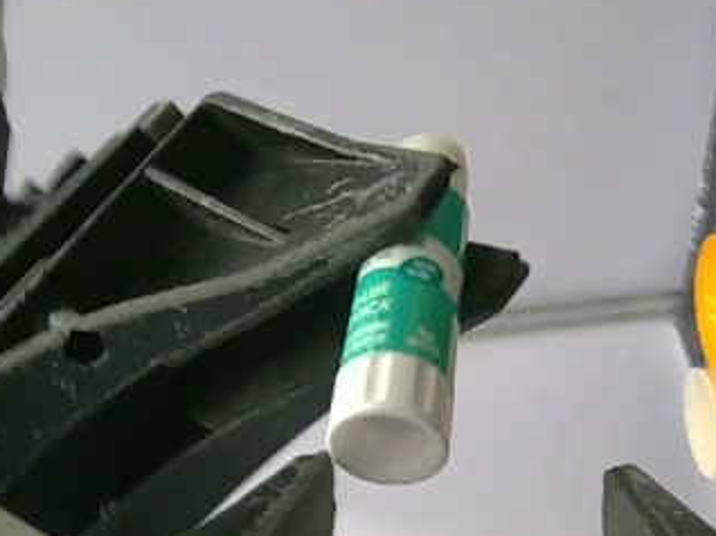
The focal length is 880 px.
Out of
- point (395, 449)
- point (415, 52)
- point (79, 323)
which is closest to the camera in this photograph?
point (395, 449)

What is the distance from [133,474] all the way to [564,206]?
0.839m

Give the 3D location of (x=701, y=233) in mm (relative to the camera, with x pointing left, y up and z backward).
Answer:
(-362, 38, -899)

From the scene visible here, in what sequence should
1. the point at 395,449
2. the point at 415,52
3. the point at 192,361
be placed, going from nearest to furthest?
the point at 395,449, the point at 192,361, the point at 415,52

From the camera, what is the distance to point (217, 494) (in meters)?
0.206

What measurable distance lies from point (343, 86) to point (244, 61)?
95mm

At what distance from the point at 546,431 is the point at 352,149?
0.863 metres

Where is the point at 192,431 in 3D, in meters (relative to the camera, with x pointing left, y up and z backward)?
(0.036, -0.036, -0.198)

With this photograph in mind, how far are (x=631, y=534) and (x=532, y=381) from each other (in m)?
0.950

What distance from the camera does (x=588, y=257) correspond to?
3.390ft

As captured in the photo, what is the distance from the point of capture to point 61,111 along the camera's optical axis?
3.012 feet

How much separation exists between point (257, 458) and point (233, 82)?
73.0cm

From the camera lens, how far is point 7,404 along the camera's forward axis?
0.184 meters

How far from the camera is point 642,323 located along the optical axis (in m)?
1.088

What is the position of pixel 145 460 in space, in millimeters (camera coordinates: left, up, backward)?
(47, -43, -200)

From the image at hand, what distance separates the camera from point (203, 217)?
200 millimetres

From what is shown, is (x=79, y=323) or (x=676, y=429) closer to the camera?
(x=79, y=323)

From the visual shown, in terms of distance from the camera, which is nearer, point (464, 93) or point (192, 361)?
point (192, 361)

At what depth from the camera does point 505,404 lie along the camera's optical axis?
3.361 ft

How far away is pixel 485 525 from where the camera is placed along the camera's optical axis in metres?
0.904

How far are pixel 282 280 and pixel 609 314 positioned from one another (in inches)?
38.31

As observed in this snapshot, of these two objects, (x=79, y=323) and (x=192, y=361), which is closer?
(x=79, y=323)

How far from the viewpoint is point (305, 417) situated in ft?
0.640
